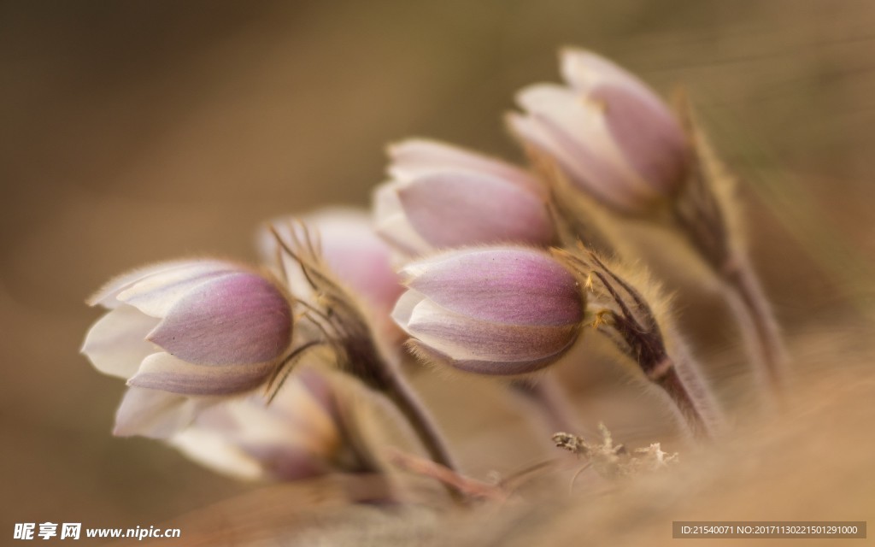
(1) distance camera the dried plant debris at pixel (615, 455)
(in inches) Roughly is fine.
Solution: About 7 in.
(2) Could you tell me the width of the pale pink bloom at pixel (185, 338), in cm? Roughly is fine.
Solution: About 2 cm.
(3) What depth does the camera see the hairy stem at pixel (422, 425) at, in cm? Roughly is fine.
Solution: About 21 cm.
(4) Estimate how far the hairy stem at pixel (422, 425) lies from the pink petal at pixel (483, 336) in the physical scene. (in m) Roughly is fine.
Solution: About 0.04 m.
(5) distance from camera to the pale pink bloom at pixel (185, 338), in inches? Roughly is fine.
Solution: About 7 in.
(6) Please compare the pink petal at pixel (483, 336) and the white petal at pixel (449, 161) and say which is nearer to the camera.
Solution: The pink petal.
